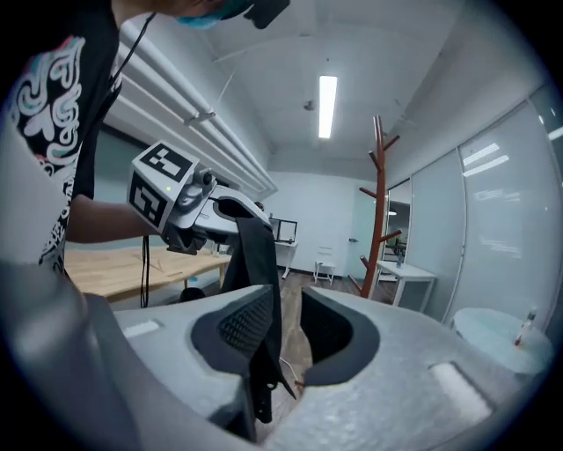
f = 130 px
So how far away from us is pixel (x=341, y=278) in this picture? Give it in feet. A rough figure will do. Answer in a sentence. Pixel (x=341, y=278) sits about 10 feet away.
Let me know how far beyond pixel (x=179, y=295) pixel (x=324, y=239) sits along the viewing direction. Give it in feet. A rough figure will do. Tell me briefly. Just about 6 feet.
Pixel (x=355, y=131) is how far from the camera? Give it in feet. A rough figure will do. Tell me briefly. About 8 feet from the camera.
Straight-line distance, pixel (x=324, y=239) to pixel (x=269, y=246)? Give it in feet. A rough figure will do. Answer in a sentence. It's about 10 feet.
